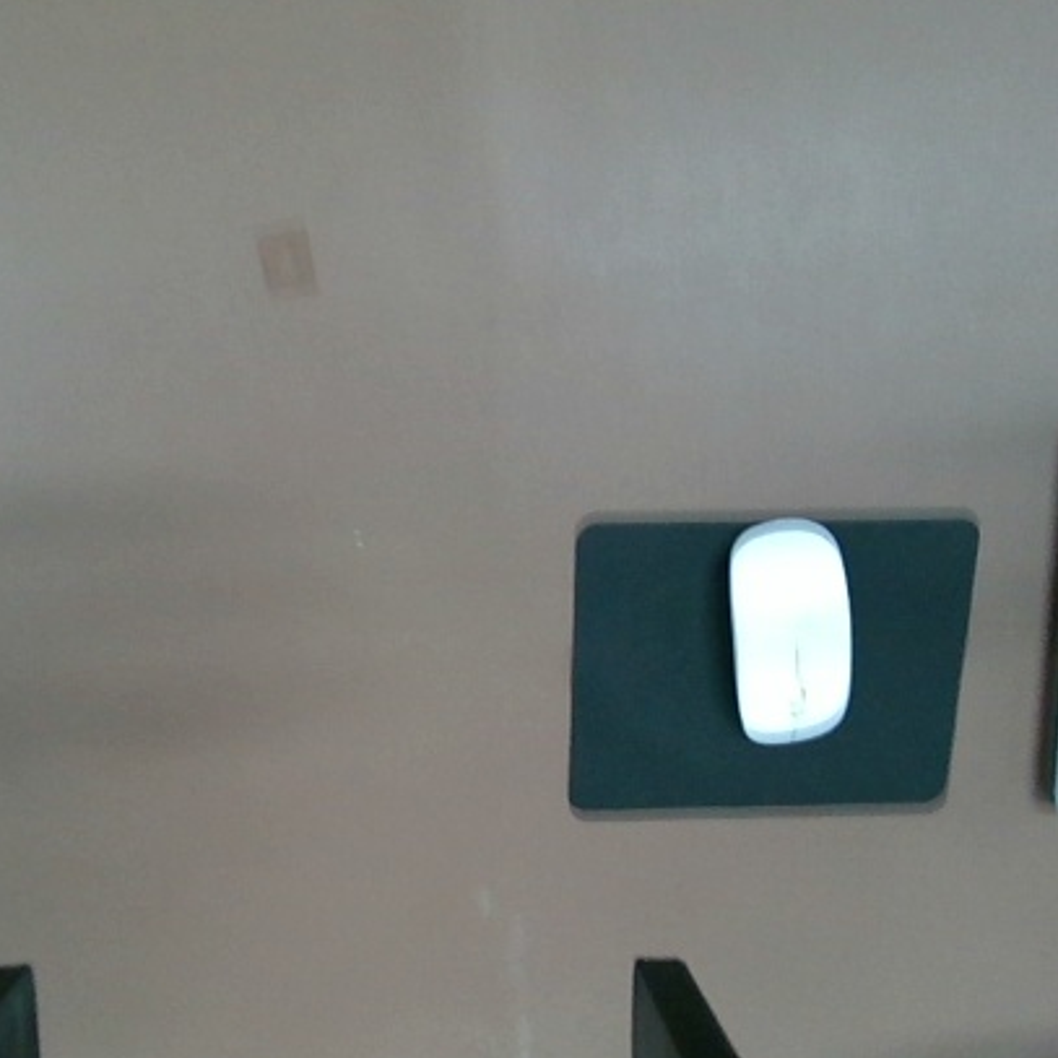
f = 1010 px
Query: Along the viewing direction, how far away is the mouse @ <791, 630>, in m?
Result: 0.501 m
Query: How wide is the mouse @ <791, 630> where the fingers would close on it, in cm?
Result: 6.0 cm
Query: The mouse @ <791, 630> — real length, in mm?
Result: 114 mm
